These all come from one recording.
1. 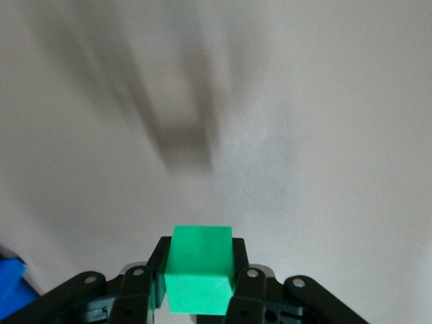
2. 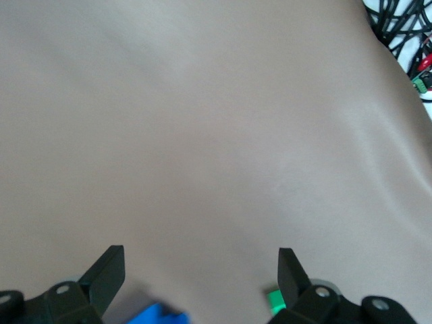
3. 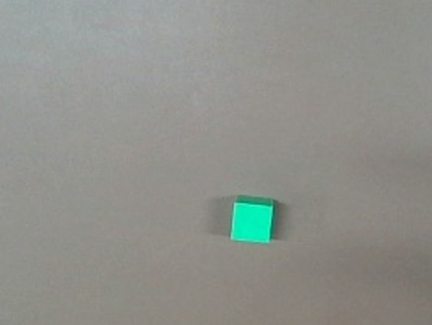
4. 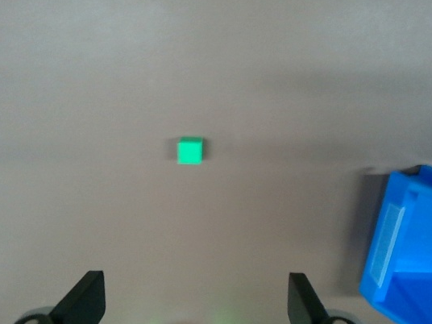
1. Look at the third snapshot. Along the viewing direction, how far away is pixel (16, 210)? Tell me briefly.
The camera is 0.617 meters from pixel (16, 210).
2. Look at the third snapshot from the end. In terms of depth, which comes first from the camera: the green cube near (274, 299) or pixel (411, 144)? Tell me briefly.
The nearer one is pixel (411, 144).
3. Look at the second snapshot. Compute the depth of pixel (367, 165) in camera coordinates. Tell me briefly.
Approximately 0.423 meters.
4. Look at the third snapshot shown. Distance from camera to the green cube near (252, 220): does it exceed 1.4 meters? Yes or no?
No
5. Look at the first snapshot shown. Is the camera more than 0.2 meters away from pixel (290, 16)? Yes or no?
No
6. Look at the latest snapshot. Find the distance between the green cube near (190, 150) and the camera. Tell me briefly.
Somewhere near 0.480 meters.
